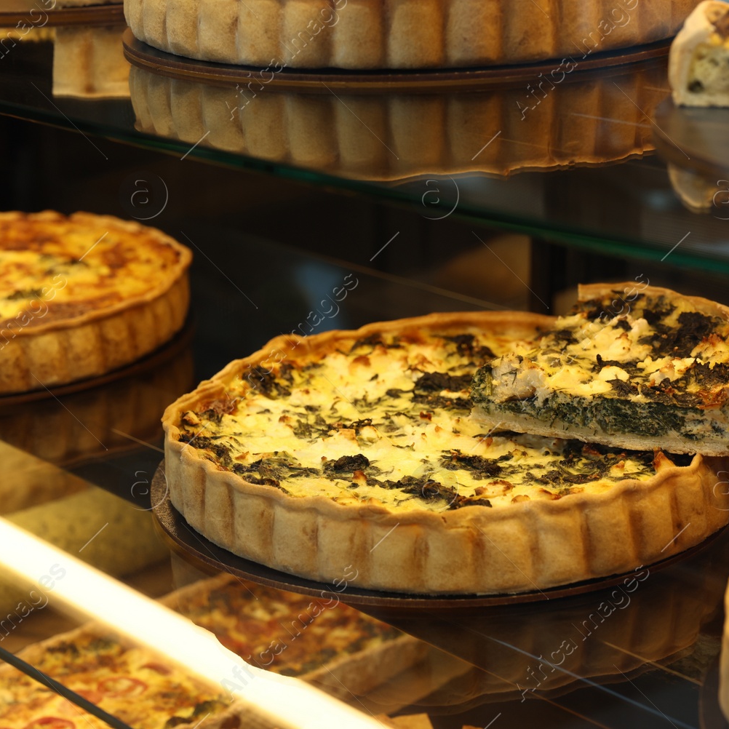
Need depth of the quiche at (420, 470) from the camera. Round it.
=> I'd estimate 88 centimetres.
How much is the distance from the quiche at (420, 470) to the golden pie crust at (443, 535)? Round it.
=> It comes to 7 centimetres.
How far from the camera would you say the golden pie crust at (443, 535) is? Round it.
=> 81 centimetres or so.
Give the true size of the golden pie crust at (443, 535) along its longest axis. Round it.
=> Roughly 26 centimetres at its longest.
